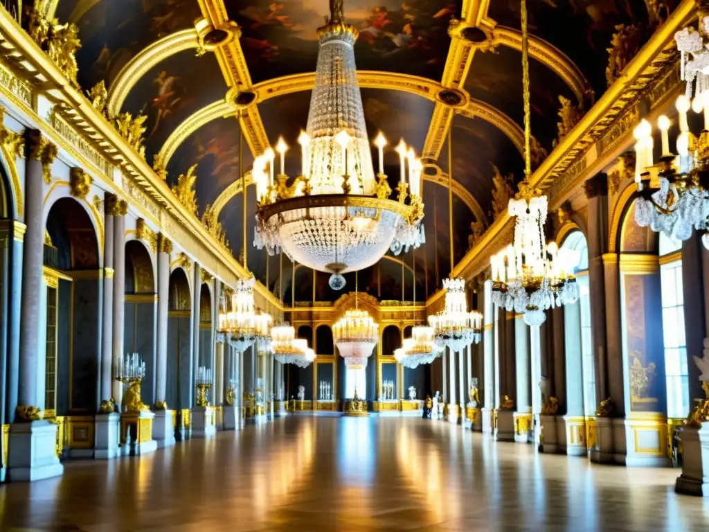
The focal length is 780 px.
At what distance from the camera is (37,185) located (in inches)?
444

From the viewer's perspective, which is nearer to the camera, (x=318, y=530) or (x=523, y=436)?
(x=318, y=530)

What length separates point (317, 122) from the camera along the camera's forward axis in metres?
9.23

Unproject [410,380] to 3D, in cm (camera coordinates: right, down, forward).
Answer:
(291, 598, 4088)

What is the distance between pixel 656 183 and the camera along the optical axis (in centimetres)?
680

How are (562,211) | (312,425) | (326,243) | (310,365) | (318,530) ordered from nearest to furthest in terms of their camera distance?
(318,530) → (326,243) → (562,211) → (312,425) → (310,365)

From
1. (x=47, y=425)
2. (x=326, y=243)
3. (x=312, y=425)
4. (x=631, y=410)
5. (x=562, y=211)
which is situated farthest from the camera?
(x=312, y=425)

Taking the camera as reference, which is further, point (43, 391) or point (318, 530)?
point (43, 391)

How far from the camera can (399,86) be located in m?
17.6

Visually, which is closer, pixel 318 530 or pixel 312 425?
pixel 318 530

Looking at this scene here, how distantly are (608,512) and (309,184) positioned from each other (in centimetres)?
452

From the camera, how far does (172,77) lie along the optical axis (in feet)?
50.8

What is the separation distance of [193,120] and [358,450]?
320 inches

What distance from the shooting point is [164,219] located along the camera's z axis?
18.7 m

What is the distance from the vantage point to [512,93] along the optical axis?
54.3ft

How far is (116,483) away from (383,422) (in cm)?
1979

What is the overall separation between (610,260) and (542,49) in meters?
3.90

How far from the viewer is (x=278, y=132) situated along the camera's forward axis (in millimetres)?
19781

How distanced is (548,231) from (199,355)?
11158mm

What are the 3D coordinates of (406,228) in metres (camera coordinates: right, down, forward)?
(0.61, -0.44, 9.23)

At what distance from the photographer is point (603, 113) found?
12.7 meters

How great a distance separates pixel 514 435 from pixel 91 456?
35.1ft

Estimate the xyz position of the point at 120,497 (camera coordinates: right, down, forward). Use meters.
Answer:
(-2.66, 2.63, 8.90)
